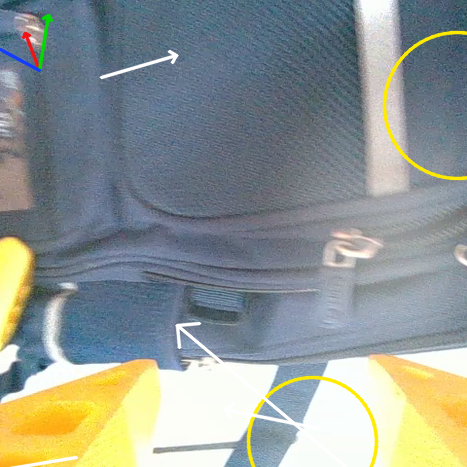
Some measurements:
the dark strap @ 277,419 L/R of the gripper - right
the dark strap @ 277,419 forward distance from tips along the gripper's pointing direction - 7 cm
